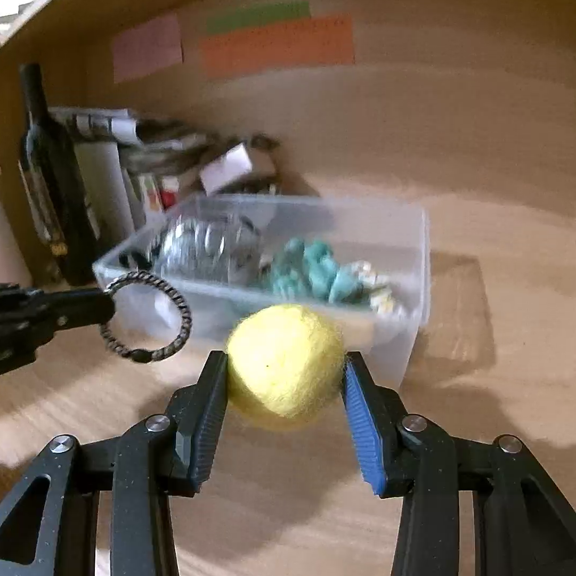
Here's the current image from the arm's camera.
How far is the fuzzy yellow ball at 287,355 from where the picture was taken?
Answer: 4.2 in
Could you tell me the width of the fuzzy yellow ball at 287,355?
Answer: 1.6 in
